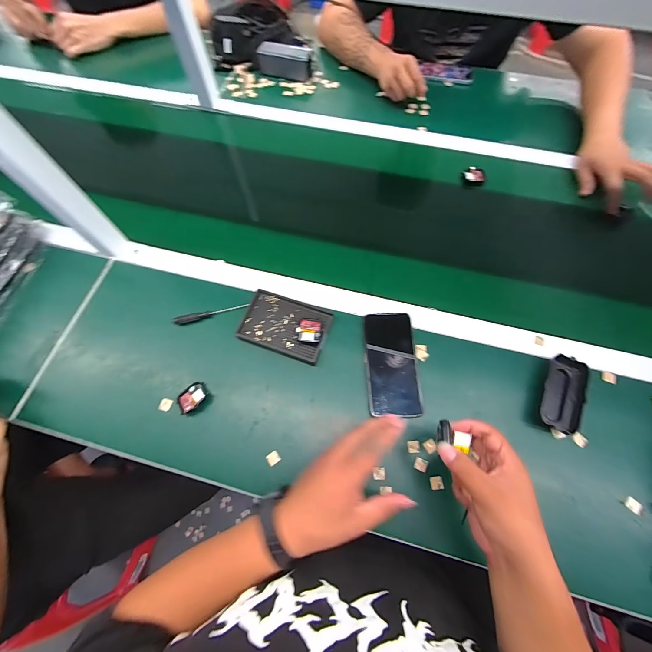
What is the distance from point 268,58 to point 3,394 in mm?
898

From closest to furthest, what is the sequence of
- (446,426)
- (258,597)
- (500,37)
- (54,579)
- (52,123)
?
(258,597) < (446,426) < (54,579) < (500,37) < (52,123)

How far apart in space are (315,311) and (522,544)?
0.374 metres

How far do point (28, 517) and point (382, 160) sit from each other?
1046 mm

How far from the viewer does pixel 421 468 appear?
1.356 ft

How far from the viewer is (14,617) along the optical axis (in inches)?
20.28

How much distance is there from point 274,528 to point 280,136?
84.0cm

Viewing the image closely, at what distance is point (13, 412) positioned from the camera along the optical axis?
451 millimetres

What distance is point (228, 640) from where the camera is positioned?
0.229m

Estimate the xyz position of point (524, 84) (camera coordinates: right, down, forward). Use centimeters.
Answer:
(56.0, -68.2, 83.9)

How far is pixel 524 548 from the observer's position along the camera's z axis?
0.279m

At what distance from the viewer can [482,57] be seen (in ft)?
2.578

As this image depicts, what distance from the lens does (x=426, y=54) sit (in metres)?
0.822

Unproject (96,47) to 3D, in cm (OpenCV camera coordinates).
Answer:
(-63.3, -76.8, 81.8)

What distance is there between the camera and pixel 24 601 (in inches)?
20.66

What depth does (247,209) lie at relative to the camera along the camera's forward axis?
3.248 feet

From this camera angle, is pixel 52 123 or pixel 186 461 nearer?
pixel 186 461

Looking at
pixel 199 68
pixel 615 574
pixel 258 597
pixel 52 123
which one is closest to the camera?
pixel 258 597

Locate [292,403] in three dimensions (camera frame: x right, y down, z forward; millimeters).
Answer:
(-51, 118, 453)

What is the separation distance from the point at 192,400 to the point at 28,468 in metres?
0.421

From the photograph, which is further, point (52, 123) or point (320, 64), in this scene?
point (52, 123)

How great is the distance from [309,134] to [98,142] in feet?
2.694

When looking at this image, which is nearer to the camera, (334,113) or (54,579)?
(54,579)
